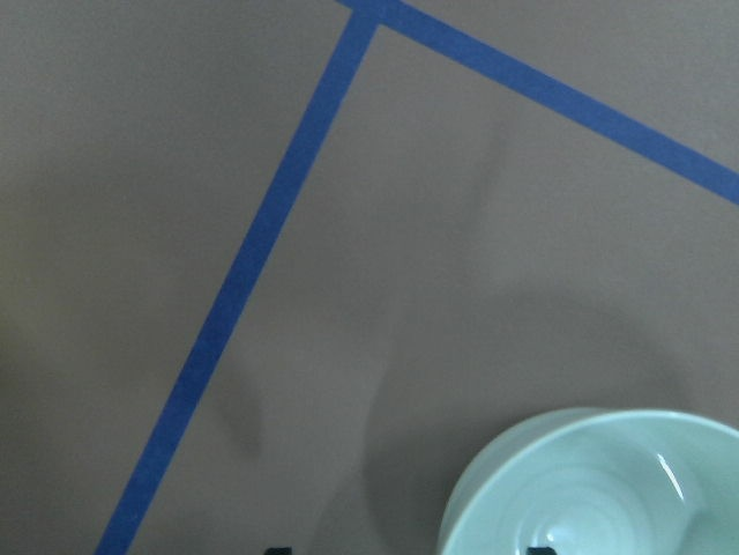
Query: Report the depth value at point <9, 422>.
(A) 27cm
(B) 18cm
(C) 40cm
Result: (B) 18cm
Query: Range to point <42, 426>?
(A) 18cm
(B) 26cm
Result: (A) 18cm
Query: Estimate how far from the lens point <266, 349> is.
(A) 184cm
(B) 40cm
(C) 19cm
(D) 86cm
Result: (C) 19cm
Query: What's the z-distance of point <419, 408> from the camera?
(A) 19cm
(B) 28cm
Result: (A) 19cm
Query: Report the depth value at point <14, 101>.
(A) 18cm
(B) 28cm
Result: (A) 18cm
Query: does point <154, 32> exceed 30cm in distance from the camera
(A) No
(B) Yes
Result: (A) No
